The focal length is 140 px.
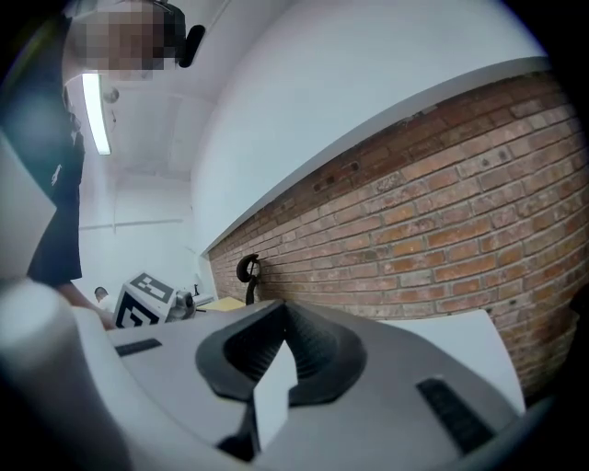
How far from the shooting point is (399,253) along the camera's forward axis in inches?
15.66

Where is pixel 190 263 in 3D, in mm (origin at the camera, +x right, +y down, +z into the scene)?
(-1593, 467, 1846)

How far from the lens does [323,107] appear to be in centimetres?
38.6

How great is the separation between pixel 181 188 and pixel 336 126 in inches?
107.99

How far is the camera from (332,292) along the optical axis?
0.585m

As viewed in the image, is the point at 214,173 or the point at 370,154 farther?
the point at 214,173

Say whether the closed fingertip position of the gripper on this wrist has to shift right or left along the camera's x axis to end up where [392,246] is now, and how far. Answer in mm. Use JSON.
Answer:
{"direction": "right", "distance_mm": 344}

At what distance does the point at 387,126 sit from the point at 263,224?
810 millimetres

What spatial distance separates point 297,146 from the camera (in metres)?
0.485

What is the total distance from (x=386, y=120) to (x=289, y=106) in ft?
1.351

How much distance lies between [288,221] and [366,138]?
0.520 meters

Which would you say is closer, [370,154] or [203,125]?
[370,154]

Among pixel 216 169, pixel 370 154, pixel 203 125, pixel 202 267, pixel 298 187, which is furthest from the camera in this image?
pixel 202 267

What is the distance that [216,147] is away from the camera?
1094 mm

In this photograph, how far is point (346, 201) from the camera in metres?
0.520

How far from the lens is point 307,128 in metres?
0.443

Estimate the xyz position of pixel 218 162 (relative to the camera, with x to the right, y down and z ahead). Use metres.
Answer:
(-0.661, -0.627, 1.058)

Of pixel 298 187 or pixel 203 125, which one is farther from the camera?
pixel 203 125

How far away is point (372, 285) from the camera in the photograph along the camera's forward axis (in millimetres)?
466

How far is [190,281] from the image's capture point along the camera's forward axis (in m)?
1.764

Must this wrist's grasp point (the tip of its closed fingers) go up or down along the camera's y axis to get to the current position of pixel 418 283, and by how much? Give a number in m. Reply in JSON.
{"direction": "down", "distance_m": 0.113}

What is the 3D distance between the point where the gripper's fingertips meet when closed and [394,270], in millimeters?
475

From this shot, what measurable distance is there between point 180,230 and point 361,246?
2.484 meters

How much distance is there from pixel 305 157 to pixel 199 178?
1.805 meters

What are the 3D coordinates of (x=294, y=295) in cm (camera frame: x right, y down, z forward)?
(0.2, 35.6, 75.3)

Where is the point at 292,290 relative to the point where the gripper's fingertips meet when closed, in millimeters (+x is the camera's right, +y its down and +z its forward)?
(-2, 271, 653)

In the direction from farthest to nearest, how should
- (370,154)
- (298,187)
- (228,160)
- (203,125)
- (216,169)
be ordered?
1. (203,125)
2. (216,169)
3. (228,160)
4. (298,187)
5. (370,154)
